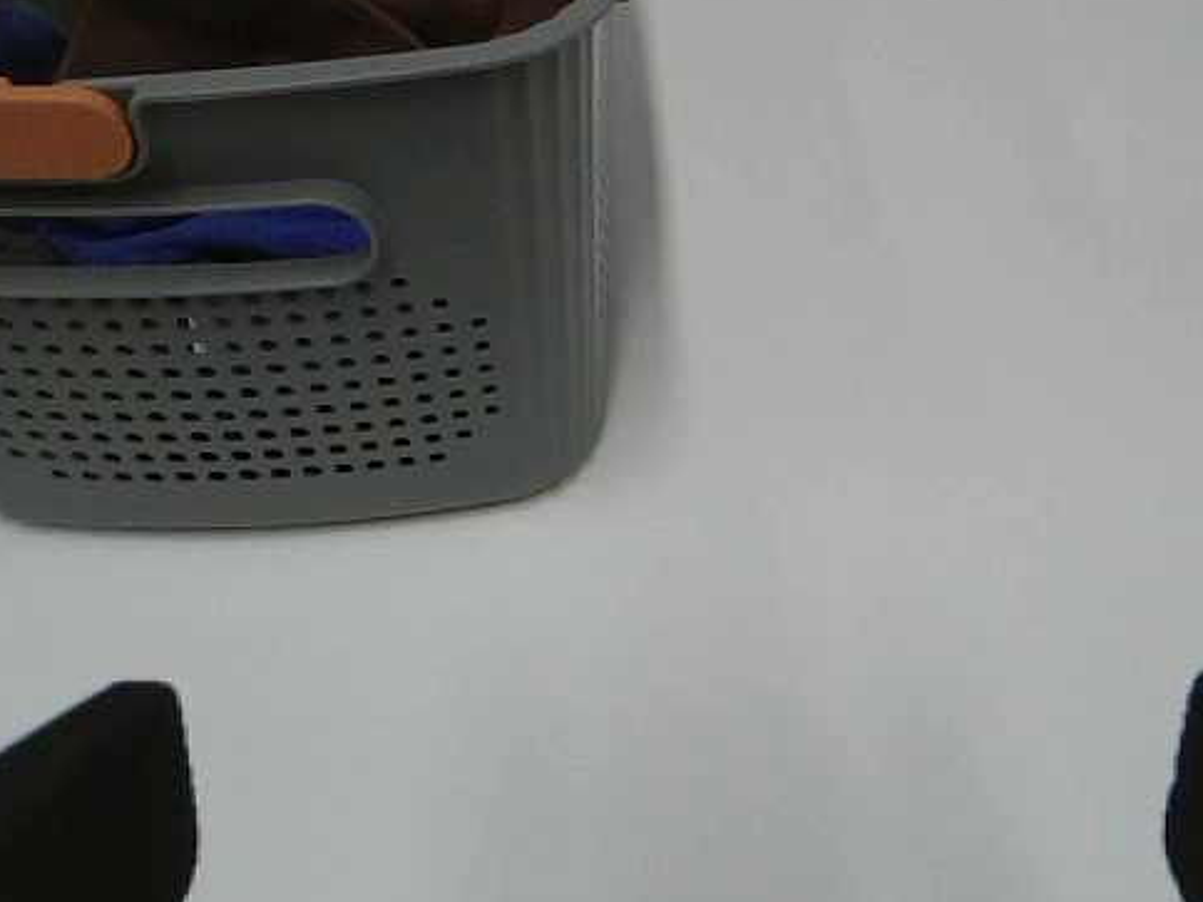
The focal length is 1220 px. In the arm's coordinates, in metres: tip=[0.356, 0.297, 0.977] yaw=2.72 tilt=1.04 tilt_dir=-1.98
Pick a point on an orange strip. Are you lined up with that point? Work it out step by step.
Orange strip: at (6, 130)
Going straight down, the gripper lands: below the picture
Offset right in the picture ≈ -0.159 m
Offset up in the picture ≈ 0.190 m
Picture right, in the arm's axes = (cos(yaw), sin(yaw)) = (cos(2.72), sin(2.72)) = (-0.912, 0.409)
Picture up, in the arm's axes = (-sin(yaw), cos(yaw)) = (-0.409, -0.912)
Move = offset right · picture right + offset up · picture up = -0.159 · (-0.912, 0.409) + 0.190 · (-0.409, -0.912) = (0.067, -0.238) m
Goal = tip + move = (0.356, 0.297) + (0.067, -0.238) = (0.423, 0.059) m
Length of the move = √(0.067² + (-0.238)²) = 0.247 m
Lined up (within 0.02 m)? 0.247 ≥ 0.02, so no
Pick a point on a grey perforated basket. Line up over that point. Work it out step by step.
Grey perforated basket: at (393, 376)
Going straight down, the gripper lands: below the picture
Offset right in the picture ≈ -0.088 m
Offset up in the picture ≈ 0.207 m
Picture right, in the arm's axes = (cos(yaw), sin(yaw)) = (cos(2.72), sin(2.72)) = (-0.912, 0.409)
Picture up, in the arm's axes = (-sin(yaw), cos(yaw)) = (-0.409, -0.912)
Move = offset right · picture right + offset up · picture up = -0.088 · (-0.912, 0.409) + 0.207 · (-0.409, -0.912) = (-0.004, -0.225) m
Goal = tip + move = (0.356, 0.297) + (-0.004, -0.225) = (0.352, 0.072) m
Length of the move = √((-0.004)² + (-0.225)²) = 0.225 m
Lined up already (within 0.02 m)? 0.225 ≥ 0.02, so no
